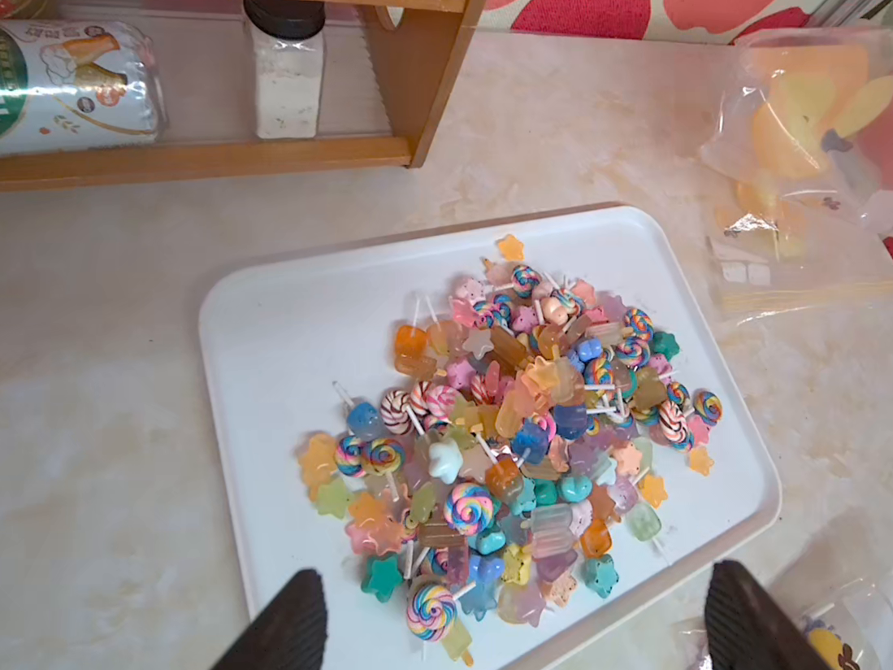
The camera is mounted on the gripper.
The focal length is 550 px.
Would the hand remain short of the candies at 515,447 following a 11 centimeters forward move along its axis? Yep.
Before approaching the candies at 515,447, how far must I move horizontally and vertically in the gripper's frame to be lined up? The alignment correction needed for the candies at 515,447 in gripper coordinates is 0.5 centimeters to the right and 15.3 centimeters down.
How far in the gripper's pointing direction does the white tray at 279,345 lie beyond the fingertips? 22.8 centimeters from the fingertips.
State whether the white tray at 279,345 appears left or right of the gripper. I'd say left.
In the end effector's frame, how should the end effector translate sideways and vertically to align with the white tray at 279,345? Go 14.4 centimeters to the left and 10.0 centimeters down.
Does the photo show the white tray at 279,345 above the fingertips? Yep.
